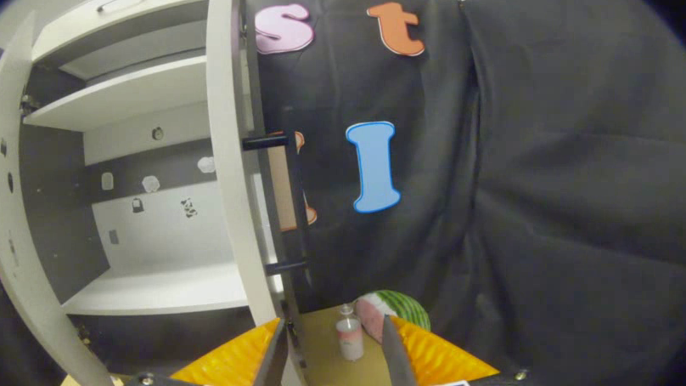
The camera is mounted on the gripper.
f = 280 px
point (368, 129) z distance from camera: 725 mm
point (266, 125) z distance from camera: 661 mm
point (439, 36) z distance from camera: 703 mm
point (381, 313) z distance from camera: 618 mm
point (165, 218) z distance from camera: 516 mm
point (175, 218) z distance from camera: 523 mm
